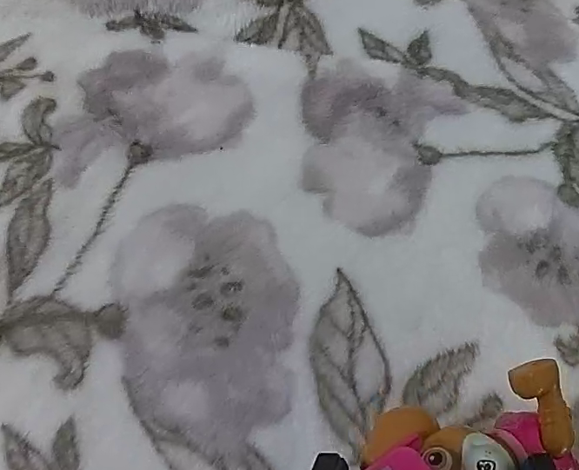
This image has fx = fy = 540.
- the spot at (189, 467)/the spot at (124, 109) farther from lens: spot at (124, 109)
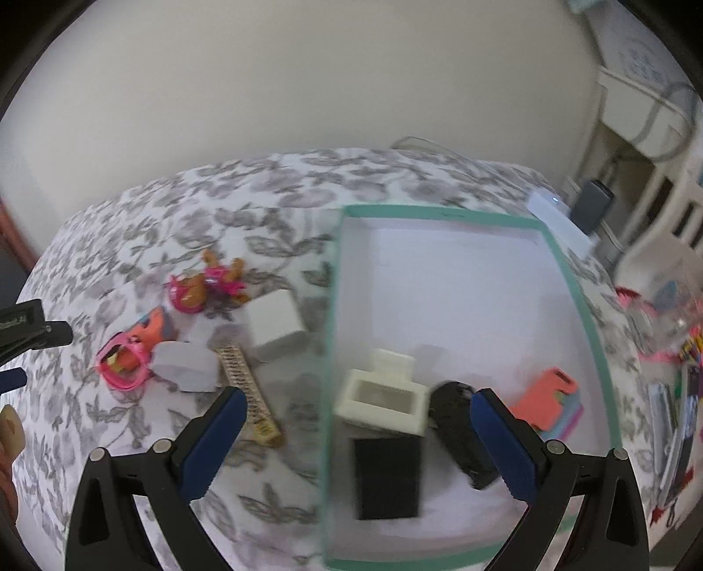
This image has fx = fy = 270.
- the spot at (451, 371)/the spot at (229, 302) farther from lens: spot at (229, 302)
